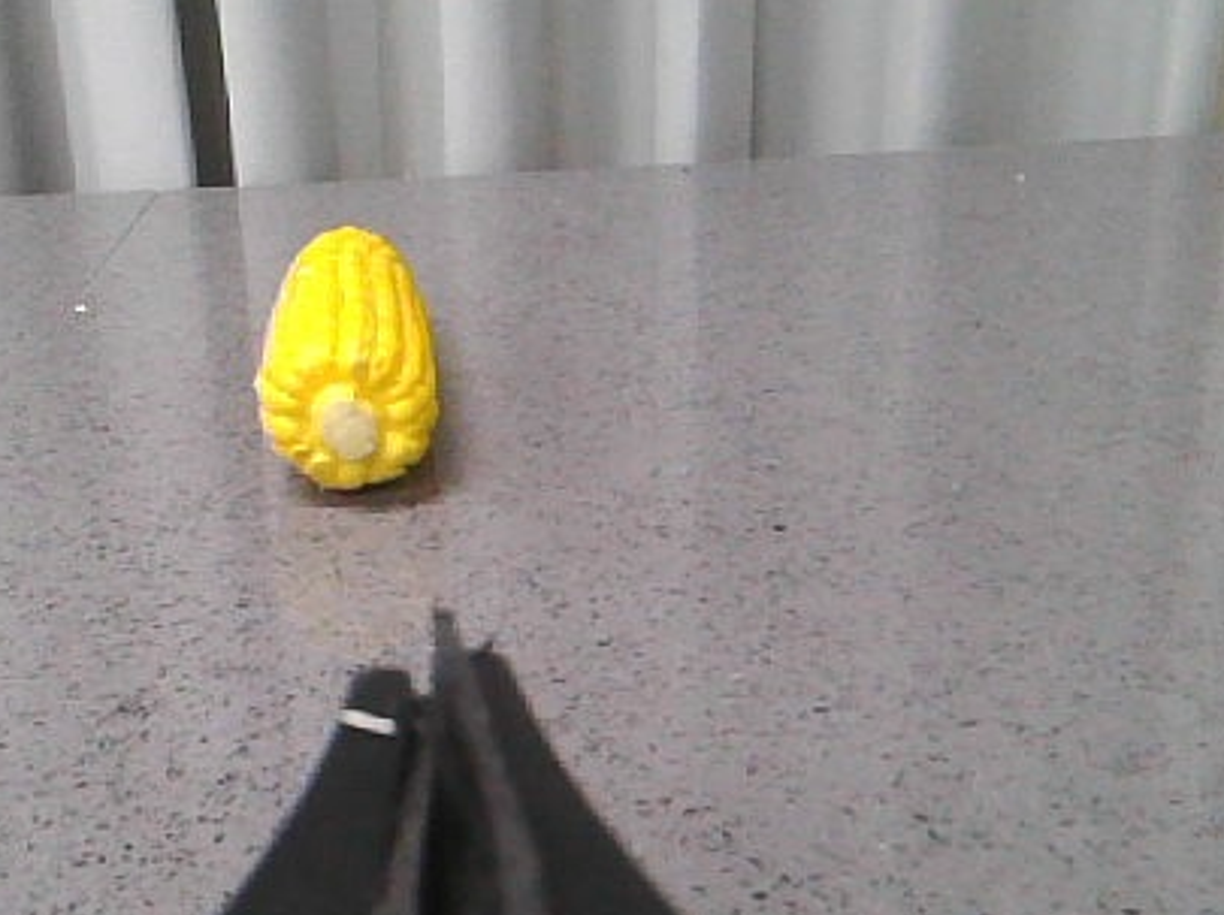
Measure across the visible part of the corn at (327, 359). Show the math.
True size ≈ 4.7 cm
Edges: (262, 368), (430, 347)
Size in the image = √((430 - 262)² + (368 - 347)²) = 169 px
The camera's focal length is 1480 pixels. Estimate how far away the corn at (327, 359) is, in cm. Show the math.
Depth = focal length × true size / size in the image = 1480 × 4.7 / 169 = 41.2 cm
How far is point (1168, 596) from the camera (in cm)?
33.6
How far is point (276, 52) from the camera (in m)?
0.763
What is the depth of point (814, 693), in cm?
30.8
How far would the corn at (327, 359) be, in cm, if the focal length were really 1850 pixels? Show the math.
Depth = focal length × true size / size in the image = 1850 × 4.7 / 169 = 51.4 cm
